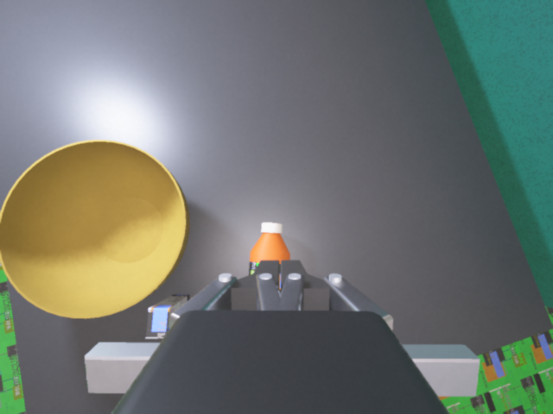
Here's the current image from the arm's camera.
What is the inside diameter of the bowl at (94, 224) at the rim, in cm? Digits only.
20.4
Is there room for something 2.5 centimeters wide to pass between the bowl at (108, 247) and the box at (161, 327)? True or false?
False
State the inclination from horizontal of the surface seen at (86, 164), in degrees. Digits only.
67
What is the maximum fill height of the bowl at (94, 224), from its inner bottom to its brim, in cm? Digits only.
8.8
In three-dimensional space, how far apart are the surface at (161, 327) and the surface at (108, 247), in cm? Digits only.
16.6
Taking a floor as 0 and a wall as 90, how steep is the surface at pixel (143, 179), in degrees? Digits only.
42
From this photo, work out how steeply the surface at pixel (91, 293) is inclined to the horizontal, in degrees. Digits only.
56
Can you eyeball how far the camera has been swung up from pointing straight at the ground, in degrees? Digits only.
10
